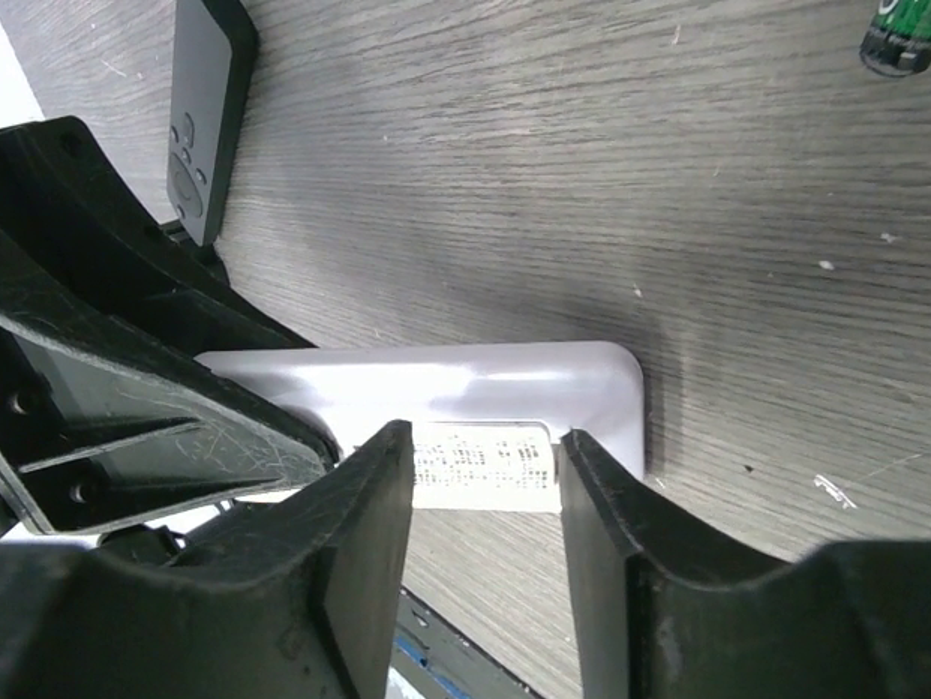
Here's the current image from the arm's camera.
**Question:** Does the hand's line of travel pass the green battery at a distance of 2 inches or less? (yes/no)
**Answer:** No.

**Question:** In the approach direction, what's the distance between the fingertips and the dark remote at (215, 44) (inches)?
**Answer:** Still 6.1 inches.

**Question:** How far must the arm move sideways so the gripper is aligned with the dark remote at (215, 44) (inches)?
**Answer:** Looks like 3.9 inches left.

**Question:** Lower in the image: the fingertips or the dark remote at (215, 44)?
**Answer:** In the image, the fingertips appear lower than the dark remote at (215, 44).

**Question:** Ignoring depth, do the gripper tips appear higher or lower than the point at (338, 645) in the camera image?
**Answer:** In the camera image, the gripper tips appear higher than the point at (338, 645).

